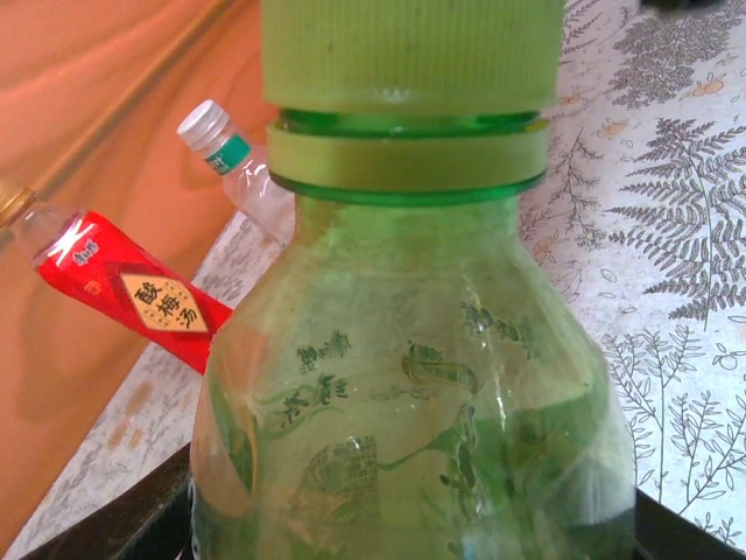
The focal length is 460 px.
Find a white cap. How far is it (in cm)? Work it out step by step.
Position in the image: (208, 119)
Edge pixels: (185, 142), (220, 107)
Span in pixels = √((220 - 185)² + (142 - 107)²) = 49 px
Physical span ≈ 3.9 cm
Distance from the camera = focal length · physical span / span in pixels = 460 · 3.9 / 49 = 36.6 cm
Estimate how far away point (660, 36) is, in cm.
35.2
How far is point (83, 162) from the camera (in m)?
0.537
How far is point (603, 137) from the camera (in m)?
0.321
